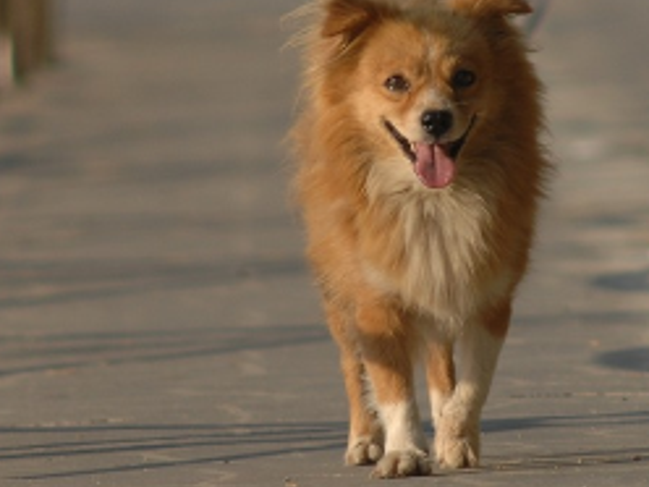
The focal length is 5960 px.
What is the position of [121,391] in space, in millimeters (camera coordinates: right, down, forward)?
(-429, 313, 12654)

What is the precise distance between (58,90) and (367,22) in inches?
509

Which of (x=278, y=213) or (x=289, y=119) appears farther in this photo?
(x=289, y=119)

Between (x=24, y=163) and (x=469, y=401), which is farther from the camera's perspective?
(x=24, y=163)

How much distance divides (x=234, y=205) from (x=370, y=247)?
22.1 feet

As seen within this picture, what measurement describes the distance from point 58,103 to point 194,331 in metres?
9.70

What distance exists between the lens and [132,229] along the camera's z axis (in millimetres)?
17254

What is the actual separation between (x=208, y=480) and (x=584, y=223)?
627 centimetres

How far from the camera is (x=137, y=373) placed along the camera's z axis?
13.0m

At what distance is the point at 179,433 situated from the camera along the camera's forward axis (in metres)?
11.7

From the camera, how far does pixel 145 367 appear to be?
13153 mm

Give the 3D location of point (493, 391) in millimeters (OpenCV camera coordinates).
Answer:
(353, 309, 12464)

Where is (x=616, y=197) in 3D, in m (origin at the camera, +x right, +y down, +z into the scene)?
(0.88, -0.14, 17.97)

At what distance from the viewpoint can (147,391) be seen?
12.6 meters

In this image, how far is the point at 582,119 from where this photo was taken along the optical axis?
2160 cm

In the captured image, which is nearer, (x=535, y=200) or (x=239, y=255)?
(x=535, y=200)

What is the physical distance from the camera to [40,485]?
10845mm

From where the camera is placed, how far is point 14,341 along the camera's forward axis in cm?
1398

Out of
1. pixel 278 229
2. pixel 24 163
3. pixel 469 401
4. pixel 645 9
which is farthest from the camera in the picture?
pixel 645 9

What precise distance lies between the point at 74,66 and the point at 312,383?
531 inches

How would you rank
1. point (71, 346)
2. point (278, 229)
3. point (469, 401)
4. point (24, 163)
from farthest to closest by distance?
1. point (24, 163)
2. point (278, 229)
3. point (71, 346)
4. point (469, 401)

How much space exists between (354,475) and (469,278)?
1.51ft

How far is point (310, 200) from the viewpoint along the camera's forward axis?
11754mm
